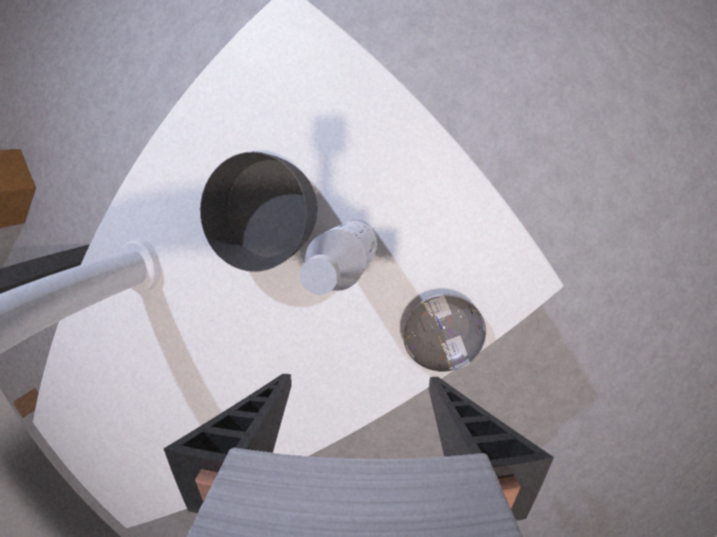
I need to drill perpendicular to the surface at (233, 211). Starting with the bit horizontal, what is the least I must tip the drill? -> 90°.
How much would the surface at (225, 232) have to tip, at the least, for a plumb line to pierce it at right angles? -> 83°.
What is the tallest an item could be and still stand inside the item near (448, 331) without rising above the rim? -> 2.5 cm.
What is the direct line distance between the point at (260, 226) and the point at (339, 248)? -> 20.1 cm.
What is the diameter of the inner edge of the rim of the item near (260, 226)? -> 14.2 cm.
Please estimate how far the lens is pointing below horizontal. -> 74°.
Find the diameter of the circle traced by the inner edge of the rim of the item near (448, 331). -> 10.6 cm.
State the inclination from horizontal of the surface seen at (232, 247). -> 84°.
